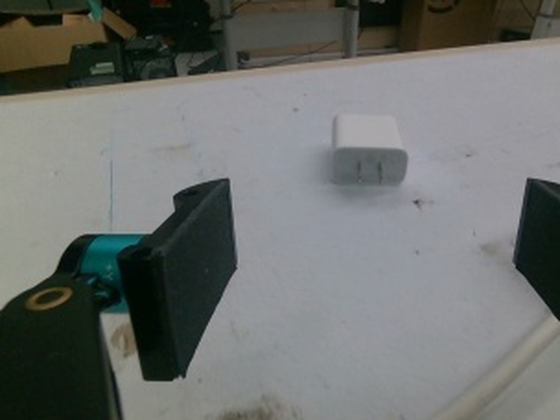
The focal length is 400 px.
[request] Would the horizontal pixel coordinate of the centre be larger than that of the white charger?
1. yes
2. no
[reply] 2.
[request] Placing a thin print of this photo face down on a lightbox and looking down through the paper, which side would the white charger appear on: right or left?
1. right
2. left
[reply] 2.
